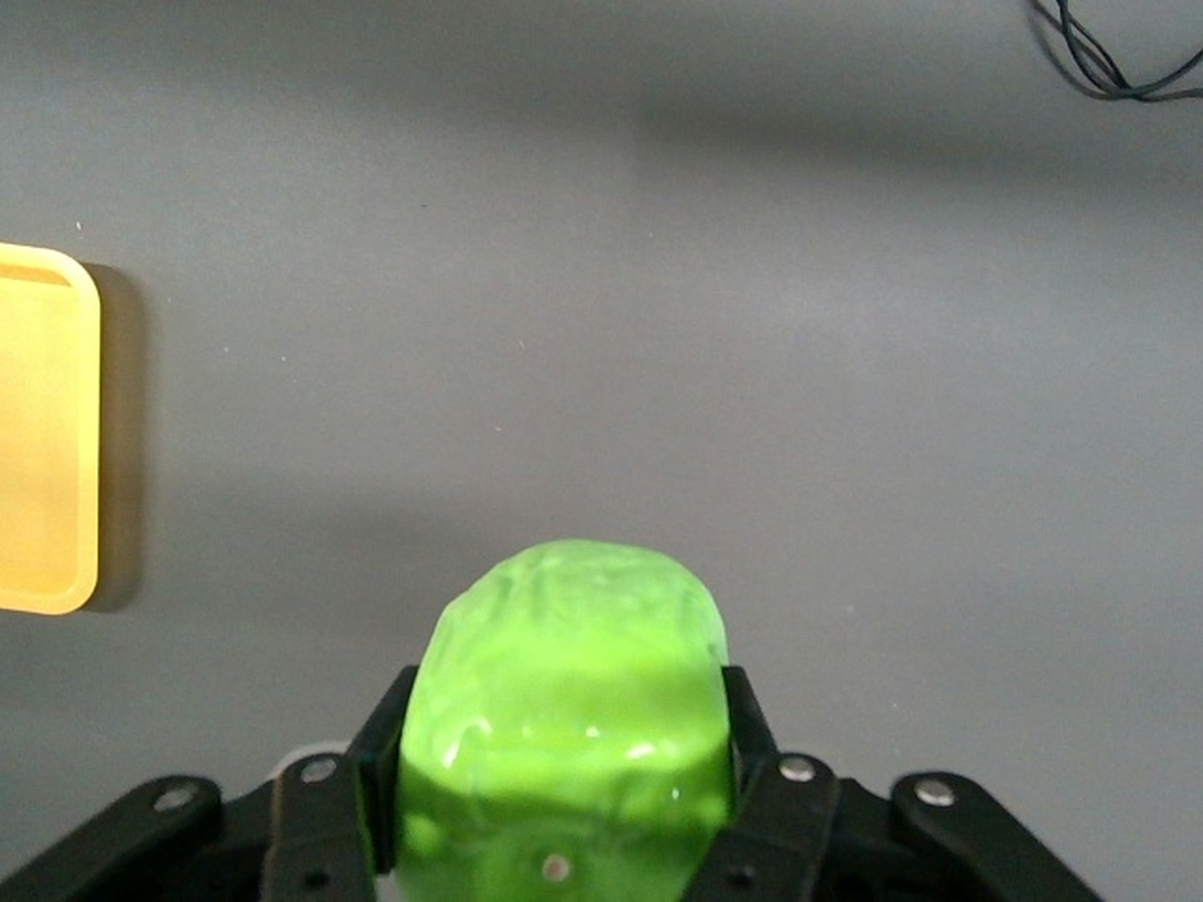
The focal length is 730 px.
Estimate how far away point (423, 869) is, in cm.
11.8
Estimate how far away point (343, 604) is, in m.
0.556
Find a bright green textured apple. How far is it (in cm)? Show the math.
Pixel: (566, 743)
Edges: (406, 720), (726, 720)
Size in the image = 726 - 406 = 320 px
True size: about 5.6 cm
Distance from the camera = focal length * true size / size in the image = 730 * 5.6 / 320 = 12.8 cm
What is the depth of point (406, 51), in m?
0.493
